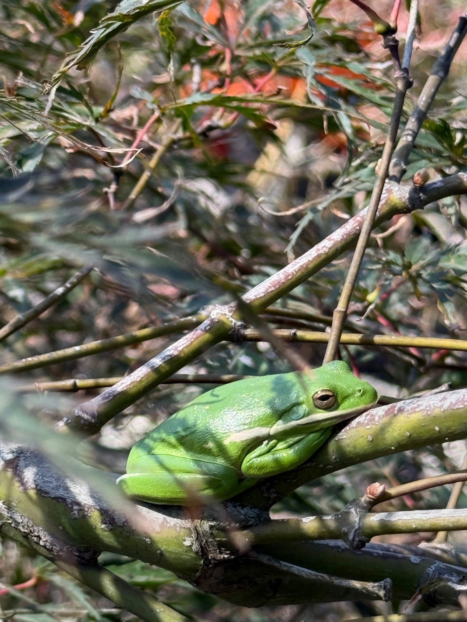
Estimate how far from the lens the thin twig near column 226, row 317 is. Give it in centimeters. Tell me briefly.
The depth of the thin twig near column 226, row 317 is 19.6 centimetres.
